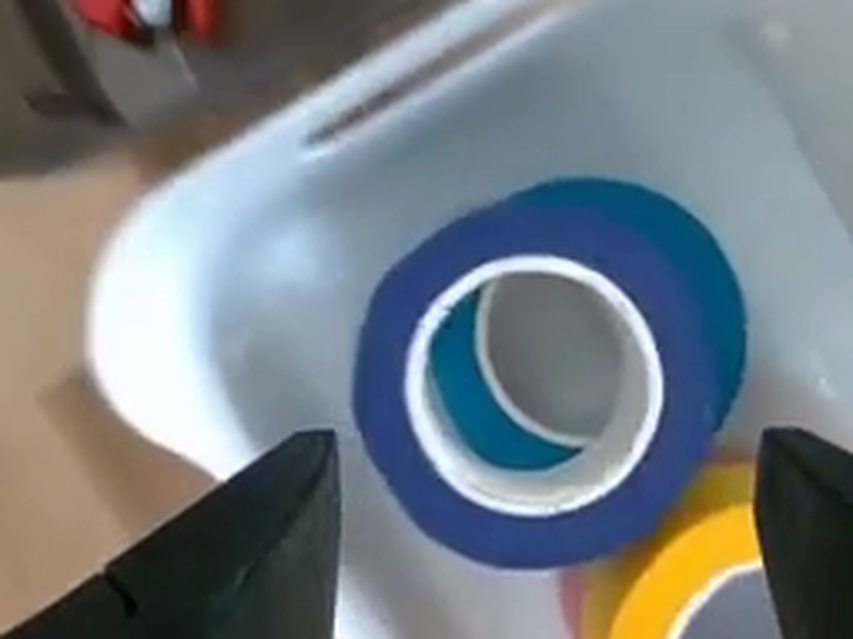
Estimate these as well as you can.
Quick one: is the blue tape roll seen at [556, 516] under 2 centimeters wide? No
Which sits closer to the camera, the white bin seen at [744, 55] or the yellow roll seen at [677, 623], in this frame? The yellow roll
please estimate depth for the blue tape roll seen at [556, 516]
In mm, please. 178 millimeters
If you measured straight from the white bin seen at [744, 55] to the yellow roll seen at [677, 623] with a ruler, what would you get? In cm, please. 11.2 centimeters
